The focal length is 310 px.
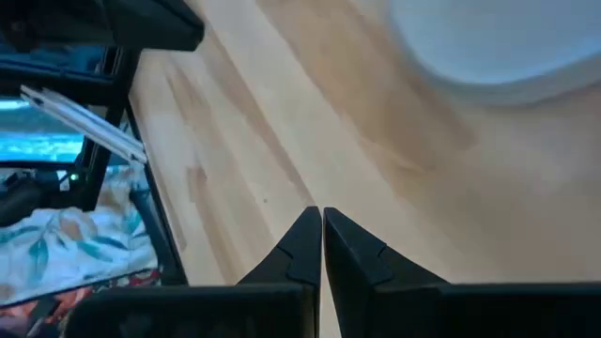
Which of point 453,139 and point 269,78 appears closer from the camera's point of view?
point 453,139

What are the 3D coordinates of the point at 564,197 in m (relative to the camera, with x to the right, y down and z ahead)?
(0.083, 0.009, 0.095)

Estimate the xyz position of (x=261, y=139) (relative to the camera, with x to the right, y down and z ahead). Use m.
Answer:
(-0.026, -0.020, 0.212)

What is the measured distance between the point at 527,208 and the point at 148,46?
156mm

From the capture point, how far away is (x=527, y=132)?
0.102 meters

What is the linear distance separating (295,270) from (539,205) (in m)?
0.088

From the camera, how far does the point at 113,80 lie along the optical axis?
38.5 centimetres

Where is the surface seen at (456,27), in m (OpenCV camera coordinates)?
(0.062, -0.056, 0.120)

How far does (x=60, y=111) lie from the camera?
1.144ft

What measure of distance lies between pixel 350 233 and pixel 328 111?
3.87 inches

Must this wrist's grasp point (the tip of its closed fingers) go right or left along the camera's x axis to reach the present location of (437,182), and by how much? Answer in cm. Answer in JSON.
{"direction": "right", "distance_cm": 4.5}

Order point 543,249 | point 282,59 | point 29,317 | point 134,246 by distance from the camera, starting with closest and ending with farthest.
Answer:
point 543,249 → point 282,59 → point 29,317 → point 134,246

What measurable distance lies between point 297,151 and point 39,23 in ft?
0.433

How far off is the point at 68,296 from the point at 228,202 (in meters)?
2.171

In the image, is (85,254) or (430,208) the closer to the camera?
(430,208)

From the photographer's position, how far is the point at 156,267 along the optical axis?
228.8cm

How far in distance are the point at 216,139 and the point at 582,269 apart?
0.759 feet

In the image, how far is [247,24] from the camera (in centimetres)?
22.4

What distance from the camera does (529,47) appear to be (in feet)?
0.337

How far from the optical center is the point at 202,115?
0.272 metres

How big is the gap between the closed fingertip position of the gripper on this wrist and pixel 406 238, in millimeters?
45

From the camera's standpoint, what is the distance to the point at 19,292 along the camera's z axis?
1714mm

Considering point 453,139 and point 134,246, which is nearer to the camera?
point 453,139

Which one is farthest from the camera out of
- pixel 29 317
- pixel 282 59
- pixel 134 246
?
pixel 134 246

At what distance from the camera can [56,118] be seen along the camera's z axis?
354 millimetres

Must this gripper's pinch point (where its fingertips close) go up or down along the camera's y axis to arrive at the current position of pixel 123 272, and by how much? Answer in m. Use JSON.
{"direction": "down", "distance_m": 0.708}

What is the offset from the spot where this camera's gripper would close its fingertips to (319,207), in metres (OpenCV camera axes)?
(0.001, 0.003, 0.063)
